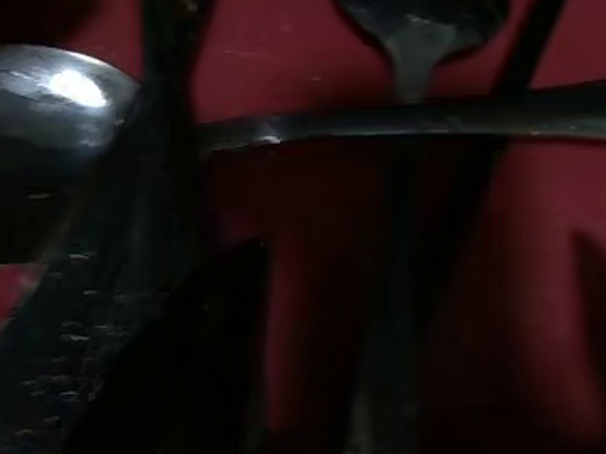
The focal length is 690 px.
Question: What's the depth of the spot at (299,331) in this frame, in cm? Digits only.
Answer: 11.0

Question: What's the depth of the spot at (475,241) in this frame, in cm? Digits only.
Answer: 12.2

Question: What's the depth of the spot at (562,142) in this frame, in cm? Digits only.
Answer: 13.1

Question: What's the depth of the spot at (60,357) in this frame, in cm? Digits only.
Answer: 10.1

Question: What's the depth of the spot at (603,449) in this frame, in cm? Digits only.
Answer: 10.5

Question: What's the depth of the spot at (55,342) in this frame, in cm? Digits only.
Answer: 10.1

